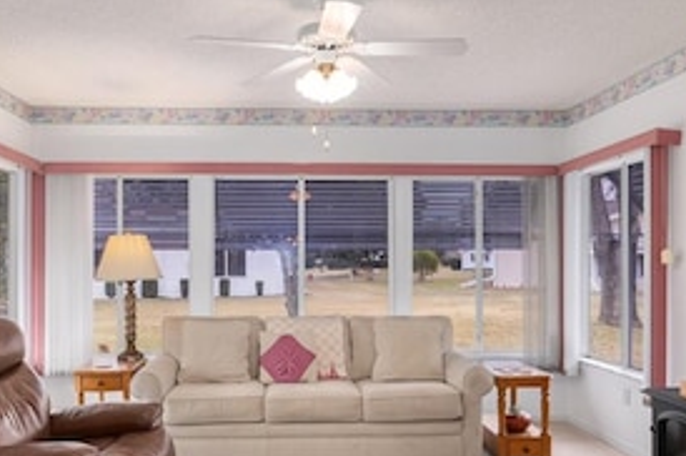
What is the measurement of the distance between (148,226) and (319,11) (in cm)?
298

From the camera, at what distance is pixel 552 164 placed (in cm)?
601

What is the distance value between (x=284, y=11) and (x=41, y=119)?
3.04 meters

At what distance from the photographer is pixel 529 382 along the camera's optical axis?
4.83m

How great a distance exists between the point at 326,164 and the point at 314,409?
2150 millimetres

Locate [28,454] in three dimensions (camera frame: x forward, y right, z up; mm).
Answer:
(2603, -1190, -860)

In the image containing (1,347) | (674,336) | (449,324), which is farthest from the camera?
(449,324)

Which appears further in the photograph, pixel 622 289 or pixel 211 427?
pixel 622 289

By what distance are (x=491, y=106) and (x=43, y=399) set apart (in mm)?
4049

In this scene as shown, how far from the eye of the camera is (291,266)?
6012 mm

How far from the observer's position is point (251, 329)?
200 inches

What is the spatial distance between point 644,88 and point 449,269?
6.83ft

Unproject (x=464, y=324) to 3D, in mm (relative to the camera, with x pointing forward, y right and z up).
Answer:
(6059, 1014, -832)

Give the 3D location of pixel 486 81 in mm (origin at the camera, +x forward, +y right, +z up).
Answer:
(5049, 981, 995)

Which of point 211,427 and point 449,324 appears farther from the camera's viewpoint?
point 449,324

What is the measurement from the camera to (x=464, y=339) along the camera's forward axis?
19.8 feet

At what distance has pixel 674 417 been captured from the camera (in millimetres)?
3581

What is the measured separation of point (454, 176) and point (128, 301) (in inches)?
109

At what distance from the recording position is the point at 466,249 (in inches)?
241

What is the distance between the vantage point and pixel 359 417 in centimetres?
449

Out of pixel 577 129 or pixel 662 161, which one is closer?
pixel 662 161

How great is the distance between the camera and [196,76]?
15.8ft

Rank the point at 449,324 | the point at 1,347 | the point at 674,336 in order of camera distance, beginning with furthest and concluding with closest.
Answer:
the point at 449,324
the point at 674,336
the point at 1,347
